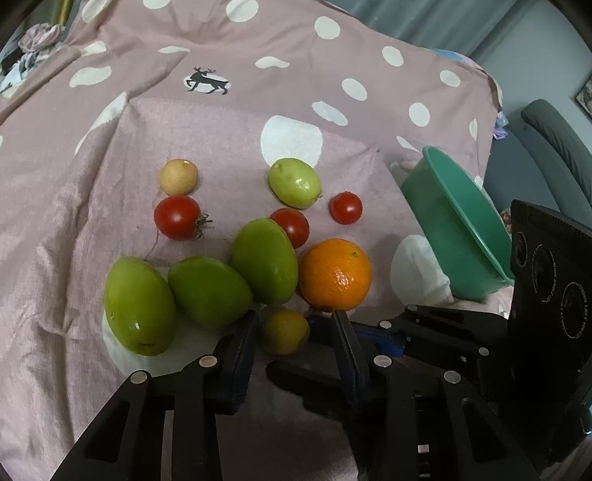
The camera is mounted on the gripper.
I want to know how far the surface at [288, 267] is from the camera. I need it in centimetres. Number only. 12.6
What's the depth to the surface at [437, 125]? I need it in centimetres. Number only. 51.7
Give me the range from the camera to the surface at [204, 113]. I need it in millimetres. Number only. 180
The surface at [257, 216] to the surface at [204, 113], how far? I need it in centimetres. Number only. 10.9
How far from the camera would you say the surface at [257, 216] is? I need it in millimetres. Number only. 174
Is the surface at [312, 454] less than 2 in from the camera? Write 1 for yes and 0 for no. 0
